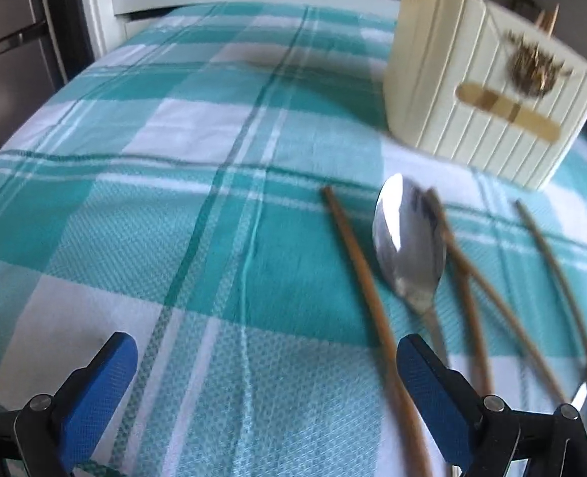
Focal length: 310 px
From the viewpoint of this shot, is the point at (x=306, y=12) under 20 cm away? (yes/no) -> No
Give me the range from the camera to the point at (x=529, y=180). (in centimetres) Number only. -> 20.0
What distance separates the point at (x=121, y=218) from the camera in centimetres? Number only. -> 15.2
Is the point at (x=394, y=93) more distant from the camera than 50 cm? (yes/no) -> No
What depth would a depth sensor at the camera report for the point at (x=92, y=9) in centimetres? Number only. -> 41.8
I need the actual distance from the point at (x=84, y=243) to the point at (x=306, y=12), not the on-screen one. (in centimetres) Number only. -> 54.4
